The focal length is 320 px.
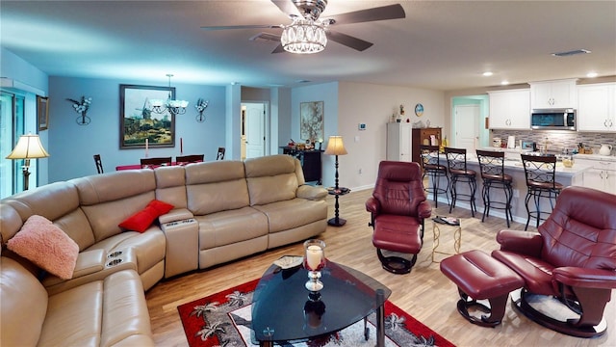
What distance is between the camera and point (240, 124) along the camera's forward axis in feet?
25.3

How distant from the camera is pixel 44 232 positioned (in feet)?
7.13

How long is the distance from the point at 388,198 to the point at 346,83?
366 centimetres

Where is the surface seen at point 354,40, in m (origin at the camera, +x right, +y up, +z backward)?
(0.36, 1.02, -2.46)

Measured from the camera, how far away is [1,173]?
3.97 metres

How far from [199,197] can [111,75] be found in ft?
12.4

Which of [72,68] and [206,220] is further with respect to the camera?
[72,68]

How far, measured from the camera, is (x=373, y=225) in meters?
3.81

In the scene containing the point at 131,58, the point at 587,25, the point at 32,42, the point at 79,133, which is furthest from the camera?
the point at 79,133

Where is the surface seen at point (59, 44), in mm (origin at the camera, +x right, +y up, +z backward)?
(-2779, 1435, -3590)

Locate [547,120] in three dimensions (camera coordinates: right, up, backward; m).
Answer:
(5.03, 1.12, -6.76)

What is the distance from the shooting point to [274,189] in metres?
4.40

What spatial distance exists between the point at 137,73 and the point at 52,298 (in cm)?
462

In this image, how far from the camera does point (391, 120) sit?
7801 mm

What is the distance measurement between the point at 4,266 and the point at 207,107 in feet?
20.4

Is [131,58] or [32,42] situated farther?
[131,58]

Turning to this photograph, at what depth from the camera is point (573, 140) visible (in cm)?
678

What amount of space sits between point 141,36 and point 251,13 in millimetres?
1385

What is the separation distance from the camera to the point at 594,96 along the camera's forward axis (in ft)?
20.3

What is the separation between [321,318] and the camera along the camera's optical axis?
194 cm

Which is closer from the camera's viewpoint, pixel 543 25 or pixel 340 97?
pixel 543 25

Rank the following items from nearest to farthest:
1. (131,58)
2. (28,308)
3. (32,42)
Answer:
(28,308) → (32,42) → (131,58)

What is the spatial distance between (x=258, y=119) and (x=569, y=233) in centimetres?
740
